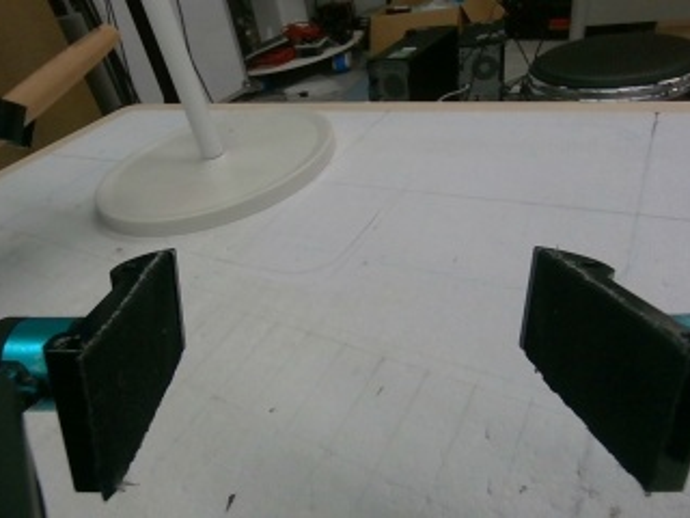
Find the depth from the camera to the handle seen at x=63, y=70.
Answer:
0.280 m
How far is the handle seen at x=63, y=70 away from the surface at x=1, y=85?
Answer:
1.736 m
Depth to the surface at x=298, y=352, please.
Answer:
0.213 m
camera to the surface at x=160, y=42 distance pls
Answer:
0.336 m
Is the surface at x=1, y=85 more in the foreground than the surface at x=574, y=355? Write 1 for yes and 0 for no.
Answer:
0
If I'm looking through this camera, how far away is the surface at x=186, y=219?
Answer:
0.317 m
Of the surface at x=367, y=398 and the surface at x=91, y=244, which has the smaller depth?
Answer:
the surface at x=367, y=398
